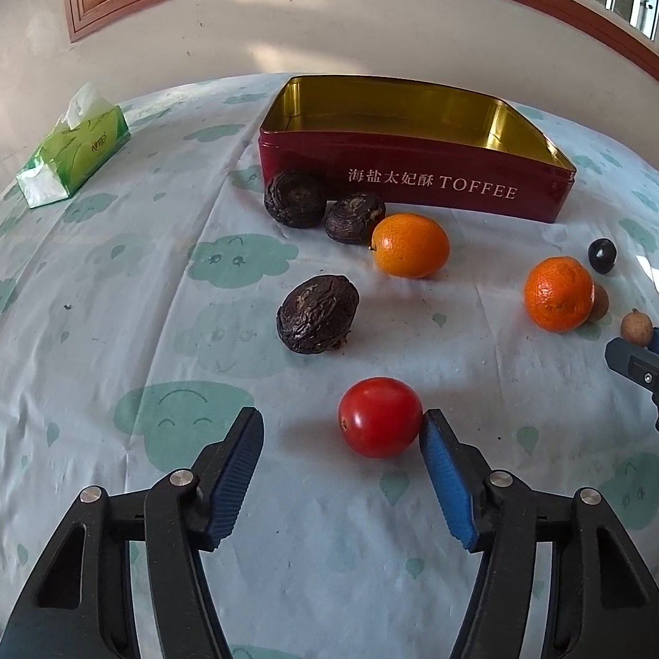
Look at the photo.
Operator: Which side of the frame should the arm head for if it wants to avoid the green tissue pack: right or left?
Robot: Right
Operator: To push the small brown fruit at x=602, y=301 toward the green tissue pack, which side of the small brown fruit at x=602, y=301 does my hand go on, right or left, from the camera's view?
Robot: Right
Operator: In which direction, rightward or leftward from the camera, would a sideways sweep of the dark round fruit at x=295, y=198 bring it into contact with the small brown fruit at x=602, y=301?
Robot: Rightward
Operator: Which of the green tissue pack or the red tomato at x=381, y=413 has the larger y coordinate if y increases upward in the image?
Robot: The green tissue pack
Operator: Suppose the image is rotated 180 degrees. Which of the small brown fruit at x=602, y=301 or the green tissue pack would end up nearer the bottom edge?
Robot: The green tissue pack
